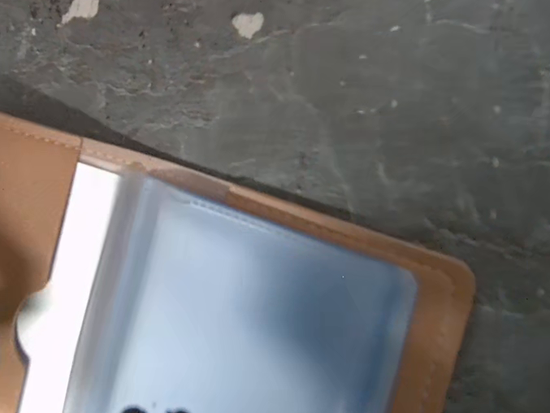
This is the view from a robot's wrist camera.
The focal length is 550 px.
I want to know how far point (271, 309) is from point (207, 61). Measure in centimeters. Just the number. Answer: 6.2
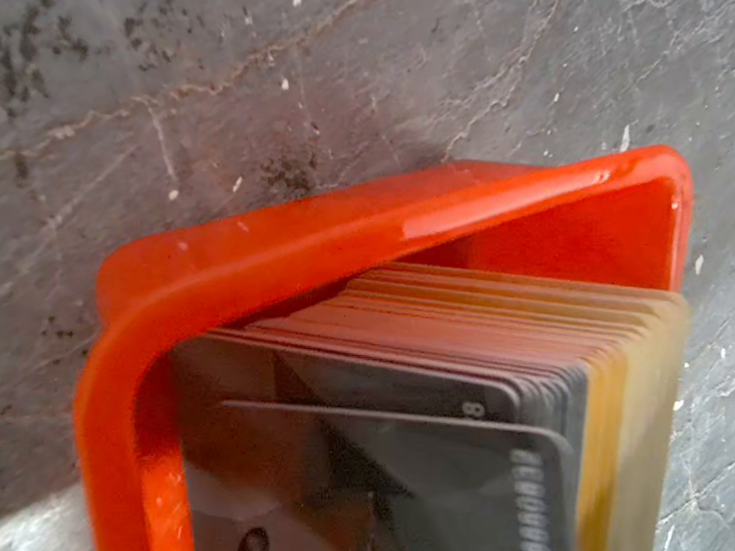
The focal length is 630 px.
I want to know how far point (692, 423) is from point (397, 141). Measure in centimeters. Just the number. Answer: 17.1
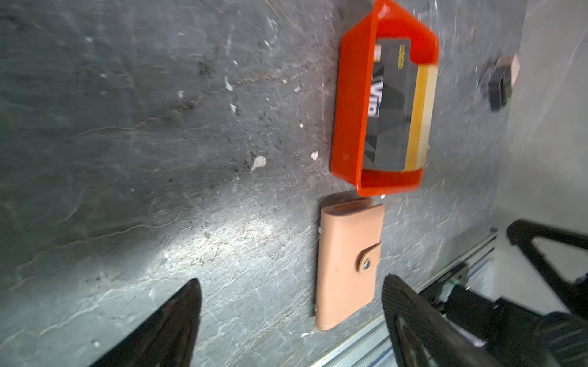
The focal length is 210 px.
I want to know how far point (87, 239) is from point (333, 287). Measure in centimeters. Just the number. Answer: 17.8
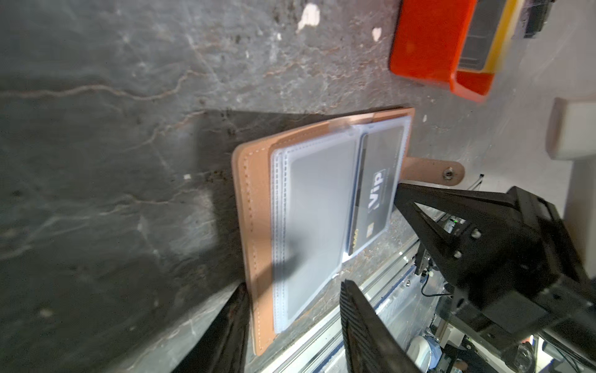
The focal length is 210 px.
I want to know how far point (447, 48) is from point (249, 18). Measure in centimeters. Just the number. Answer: 9.5
